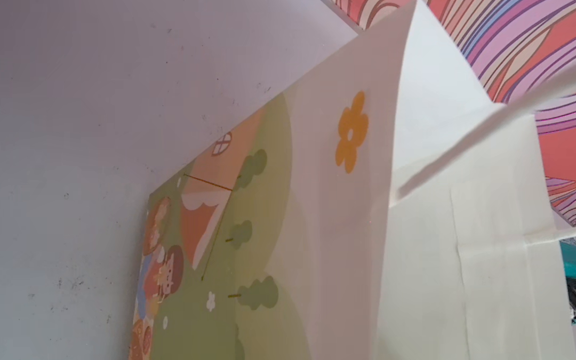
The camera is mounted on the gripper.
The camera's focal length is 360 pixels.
[request] What's the depth to point (92, 4)? No need to be exact.
[reply] 0.36 metres
[request] For the log: distance between point (212, 10) and point (263, 165)? No need to be exact.
[reply] 0.31 metres
[request] How far is point (249, 5) from where the picture was taken? No need to be exact.
[reply] 0.45 metres
[request] Depth reading at point (291, 334)? No need to be exact.
[reply] 0.12 metres
[request] Verify: point (238, 48) has smaller depth from the camera than point (263, 165). Return a boolean.
[reply] false
[request] Say the depth of point (174, 121). No need to be exact.
[reply] 0.37 metres
[request] Camera distance of point (212, 10)? No need to be exact.
[reply] 0.42 metres
